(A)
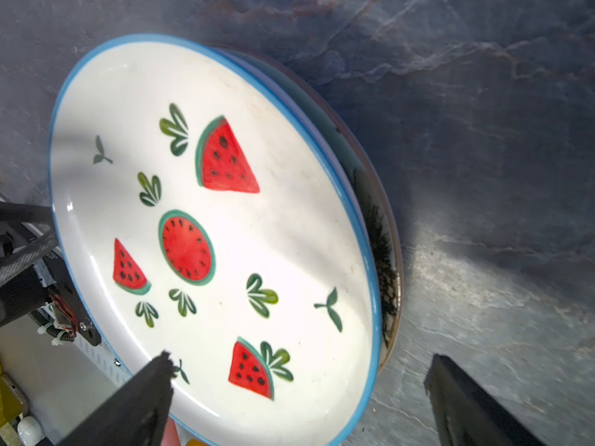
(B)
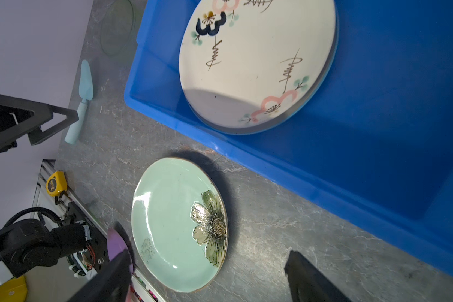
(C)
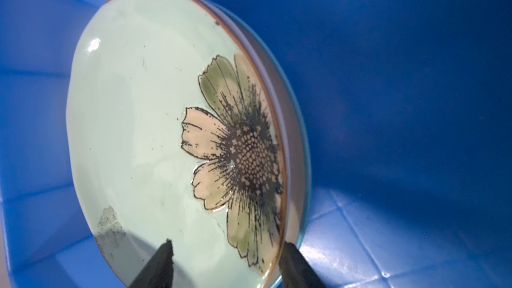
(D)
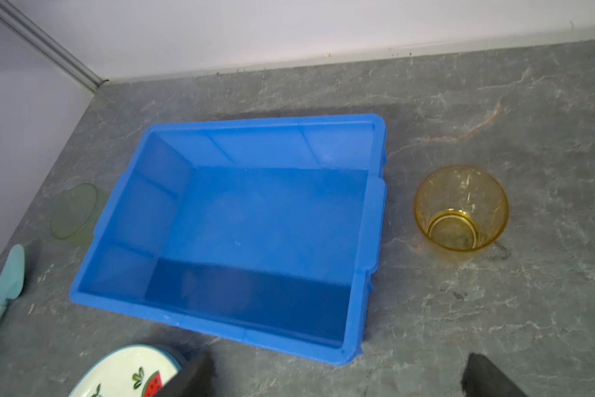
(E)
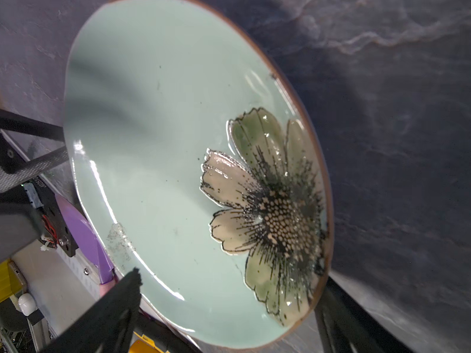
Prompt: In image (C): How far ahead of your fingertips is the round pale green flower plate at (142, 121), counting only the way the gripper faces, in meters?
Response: approximately 0.083 m

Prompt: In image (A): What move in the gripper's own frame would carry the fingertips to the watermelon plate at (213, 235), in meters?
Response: left by 0.042 m / up by 0.011 m / forward by 0.062 m

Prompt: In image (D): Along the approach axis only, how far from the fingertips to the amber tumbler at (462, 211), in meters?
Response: approximately 0.251 m

